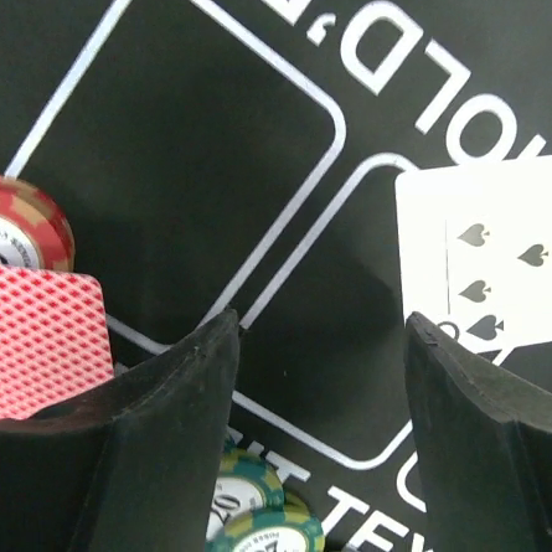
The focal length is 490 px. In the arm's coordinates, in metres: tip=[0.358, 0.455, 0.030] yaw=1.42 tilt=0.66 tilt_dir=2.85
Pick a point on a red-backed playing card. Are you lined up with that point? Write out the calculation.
Red-backed playing card: pixel (16, 335)
Going straight down, the gripper lands at: (317, 316)
Gap right in the picture ~ -0.081 m
Gap up in the picture ~ 0.005 m, ignoring height (the point only appears below the landing spot because of the viewpoint)
Picture right, in the arm's axes = (cos(yaw), sin(yaw)) = (cos(1.42), sin(1.42)) = (0.150, 0.989)
Picture up, in the arm's axes = (-sin(yaw), cos(yaw)) = (-0.989, 0.150)
Move = gap right * picture right + gap up * picture up = -0.081 * (0.150, 0.989) + 0.005 * (-0.989, 0.150) = (-0.017, -0.079) m
Target = tip + move = (0.358, 0.455) + (-0.017, -0.079) = (0.341, 0.376) m
Distance to move = sqrt((-0.017)**2 + (-0.079)**2) = 0.081 m
Lined up (within 0.02 m)? 0.081 >= 0.02, so no
